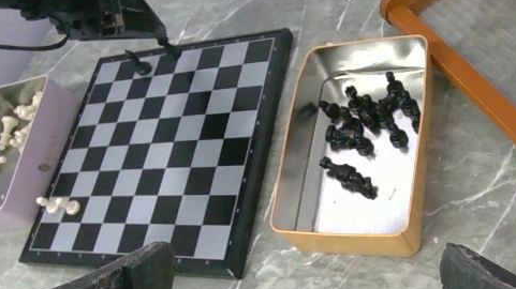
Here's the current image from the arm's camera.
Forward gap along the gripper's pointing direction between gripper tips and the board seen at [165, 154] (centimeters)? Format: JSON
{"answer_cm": 27.7}
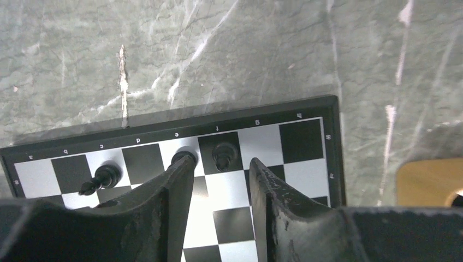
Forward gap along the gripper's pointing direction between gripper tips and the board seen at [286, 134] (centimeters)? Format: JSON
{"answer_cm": 3.3}
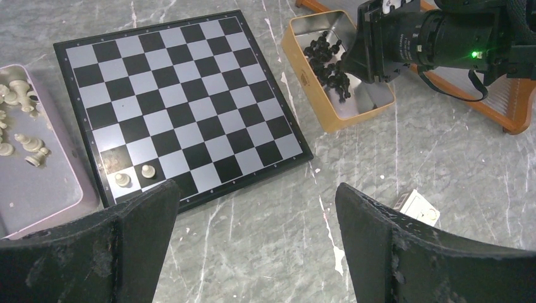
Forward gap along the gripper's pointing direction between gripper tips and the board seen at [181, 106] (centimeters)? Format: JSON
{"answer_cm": 21.2}
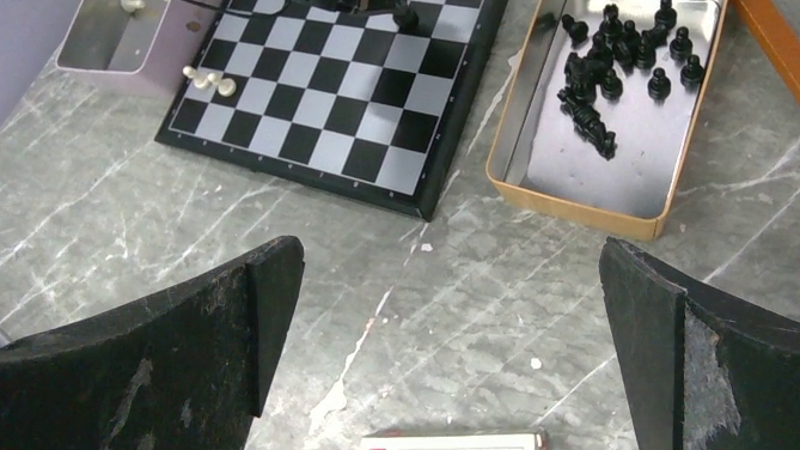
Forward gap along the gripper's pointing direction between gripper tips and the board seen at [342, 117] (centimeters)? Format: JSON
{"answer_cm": 23.1}
